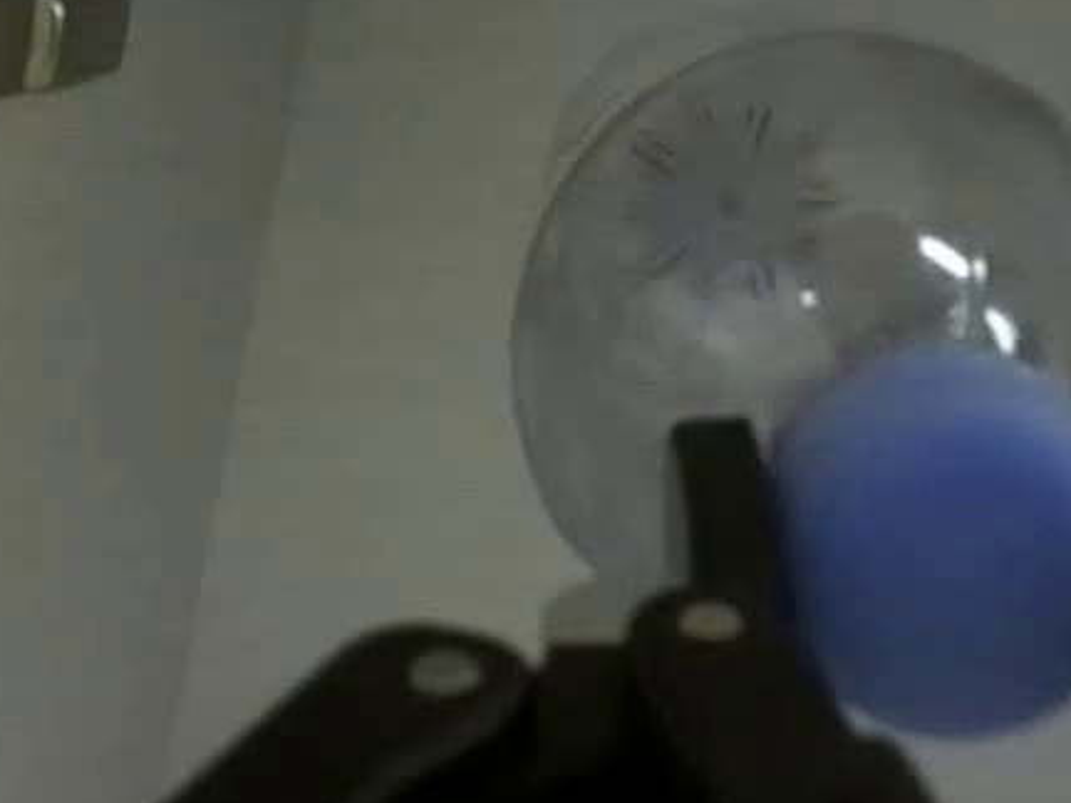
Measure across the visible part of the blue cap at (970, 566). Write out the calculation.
Physical size ≈ 3.4 cm
Opposite edges: (937, 347), (996, 732)
Apparent size = √((996 − 937)² + (732 − 347)²) = 389 px
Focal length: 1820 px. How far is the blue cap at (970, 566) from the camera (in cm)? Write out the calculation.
Distance from the camera = focal length × physical size ÷ apparent size = 1820 × 3.4 ÷ 389 = 15.9 cm
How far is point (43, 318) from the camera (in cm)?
35.4
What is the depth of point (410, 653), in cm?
11.8
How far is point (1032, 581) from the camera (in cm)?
15.3
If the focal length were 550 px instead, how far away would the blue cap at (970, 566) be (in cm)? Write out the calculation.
Distance from the camera = focal length × physical size ÷ apparent size = 550 × 3.4 ÷ 389 = 4.8 cm
